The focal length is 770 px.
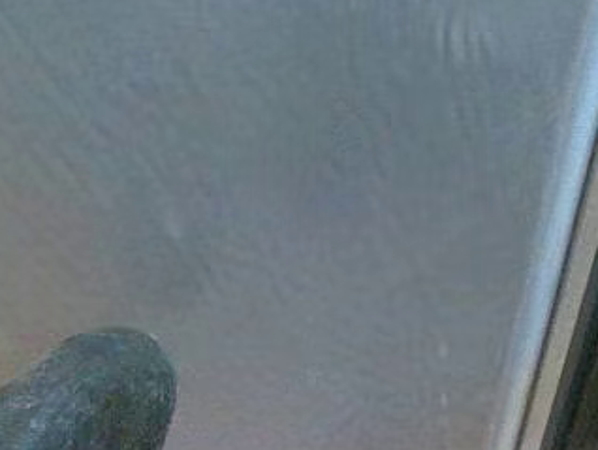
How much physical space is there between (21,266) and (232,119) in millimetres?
44

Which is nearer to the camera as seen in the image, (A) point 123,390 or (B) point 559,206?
(A) point 123,390

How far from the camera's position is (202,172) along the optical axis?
119 millimetres

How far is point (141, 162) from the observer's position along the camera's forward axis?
119 mm

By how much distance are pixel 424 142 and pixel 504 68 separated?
0.02 meters

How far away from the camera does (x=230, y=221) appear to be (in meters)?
0.12

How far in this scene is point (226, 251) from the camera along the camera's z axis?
0.13 meters

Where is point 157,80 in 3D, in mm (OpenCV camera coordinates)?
(-20, -20, 113)

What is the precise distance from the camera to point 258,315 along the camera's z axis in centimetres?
13.2

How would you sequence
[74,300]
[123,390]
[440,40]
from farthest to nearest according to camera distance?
[74,300] > [440,40] > [123,390]

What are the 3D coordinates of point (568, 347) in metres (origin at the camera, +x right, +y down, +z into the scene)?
(0.049, 0.022, 0.134)

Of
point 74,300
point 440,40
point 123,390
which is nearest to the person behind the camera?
point 123,390

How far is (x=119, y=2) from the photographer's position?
0.11 metres

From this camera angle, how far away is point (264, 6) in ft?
0.35

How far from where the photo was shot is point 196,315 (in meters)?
0.13

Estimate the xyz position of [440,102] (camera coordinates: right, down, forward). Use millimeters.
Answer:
(21, -18, 113)

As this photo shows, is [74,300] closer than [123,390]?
No

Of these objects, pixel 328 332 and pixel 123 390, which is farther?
pixel 328 332

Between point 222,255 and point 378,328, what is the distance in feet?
0.10

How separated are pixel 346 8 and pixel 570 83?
34 mm

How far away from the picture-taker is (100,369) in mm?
83

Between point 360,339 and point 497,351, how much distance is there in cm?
2.5
